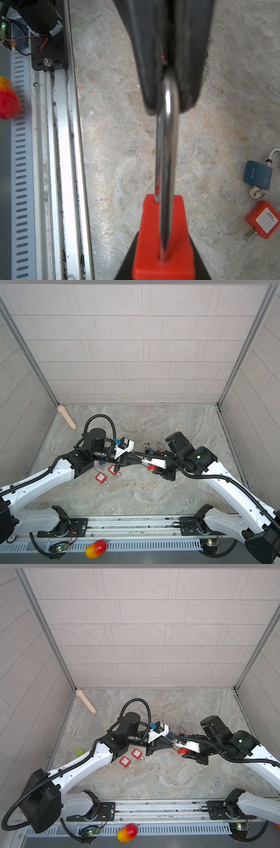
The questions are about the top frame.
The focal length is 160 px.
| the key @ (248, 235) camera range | 24.2 cm. |
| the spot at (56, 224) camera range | 29.1 cm. |
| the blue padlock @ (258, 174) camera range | 25.9 cm. |
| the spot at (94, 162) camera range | 31.5 cm. |
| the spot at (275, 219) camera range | 23.5 cm. |
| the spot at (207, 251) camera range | 25.2 cm. |
